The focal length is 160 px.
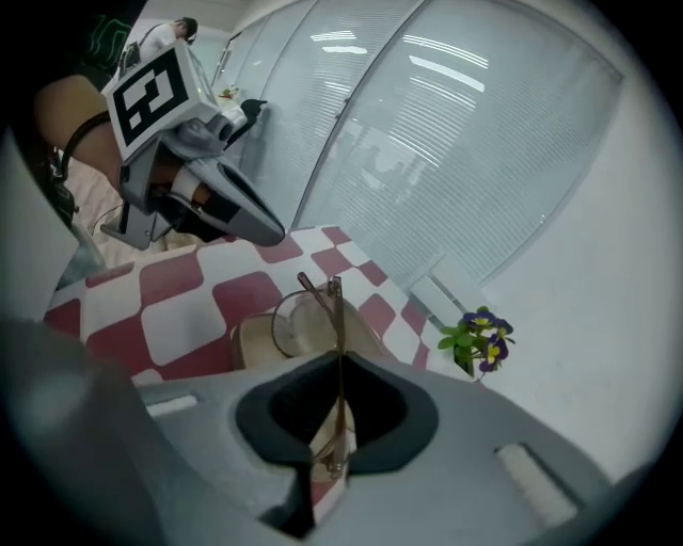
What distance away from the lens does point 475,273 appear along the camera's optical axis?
58.7cm

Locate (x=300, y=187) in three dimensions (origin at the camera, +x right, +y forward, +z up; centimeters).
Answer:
(-30.2, 102.4, 60.2)

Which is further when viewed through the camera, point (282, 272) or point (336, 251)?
point (336, 251)

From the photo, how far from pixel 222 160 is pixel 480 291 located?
33.56 inches

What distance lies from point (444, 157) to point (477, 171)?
14.6cm

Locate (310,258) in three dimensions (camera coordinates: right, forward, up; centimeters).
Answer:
(-6.4, 30.1, 2.8)

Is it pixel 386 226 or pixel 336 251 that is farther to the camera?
pixel 386 226

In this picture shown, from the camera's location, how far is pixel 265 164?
117.1 centimetres

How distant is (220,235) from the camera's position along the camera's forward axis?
13.8cm

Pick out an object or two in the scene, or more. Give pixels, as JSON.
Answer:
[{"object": "glasses", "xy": [319, 309]}]

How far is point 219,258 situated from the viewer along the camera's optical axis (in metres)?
0.204

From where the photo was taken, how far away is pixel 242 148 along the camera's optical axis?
1290 millimetres

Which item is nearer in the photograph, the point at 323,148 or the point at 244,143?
the point at 323,148

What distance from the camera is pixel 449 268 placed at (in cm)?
60.6

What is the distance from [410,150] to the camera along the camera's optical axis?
583 millimetres

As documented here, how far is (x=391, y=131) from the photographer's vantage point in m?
0.592

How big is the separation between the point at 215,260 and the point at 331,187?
85.2cm

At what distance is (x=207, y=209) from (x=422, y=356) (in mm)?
374
